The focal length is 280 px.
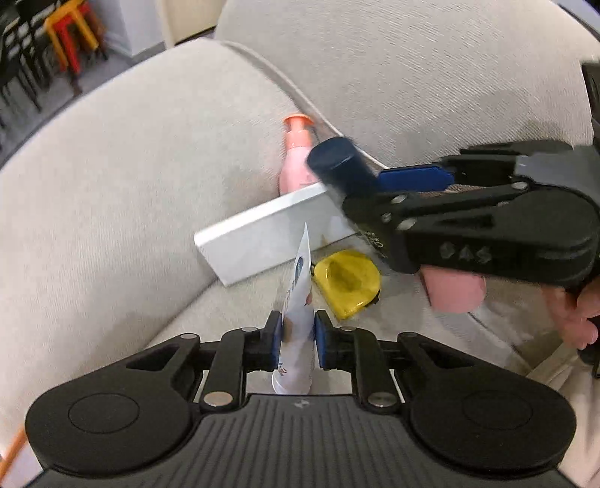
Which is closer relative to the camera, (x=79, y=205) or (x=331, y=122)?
(x=79, y=205)

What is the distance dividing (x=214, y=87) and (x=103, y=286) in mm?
193

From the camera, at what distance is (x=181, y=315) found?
0.662 feet

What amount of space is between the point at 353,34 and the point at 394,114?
0.271 ft

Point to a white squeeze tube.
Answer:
[298, 300]

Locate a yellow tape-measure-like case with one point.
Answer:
(347, 283)

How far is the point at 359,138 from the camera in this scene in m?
0.229

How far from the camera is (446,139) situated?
182 mm

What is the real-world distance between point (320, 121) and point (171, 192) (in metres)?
0.143

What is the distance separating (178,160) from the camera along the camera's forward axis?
0.199 m

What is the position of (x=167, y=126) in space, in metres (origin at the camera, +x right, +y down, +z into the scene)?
(-0.111, -0.102, 0.201)

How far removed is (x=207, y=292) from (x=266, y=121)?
0.150 meters

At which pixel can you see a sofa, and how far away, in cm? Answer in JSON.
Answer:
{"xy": [113, 195], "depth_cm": 18.0}

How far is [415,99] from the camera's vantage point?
7.28 inches

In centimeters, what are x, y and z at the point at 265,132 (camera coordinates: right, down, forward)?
(-3.0, -9.8, 22.4)

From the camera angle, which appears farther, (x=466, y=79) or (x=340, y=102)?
(x=340, y=102)

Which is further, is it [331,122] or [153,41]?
[153,41]

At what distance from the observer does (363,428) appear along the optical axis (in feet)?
0.178

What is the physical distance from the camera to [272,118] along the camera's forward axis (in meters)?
0.228

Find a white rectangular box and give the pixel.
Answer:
(263,244)

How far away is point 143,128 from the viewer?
0.644ft
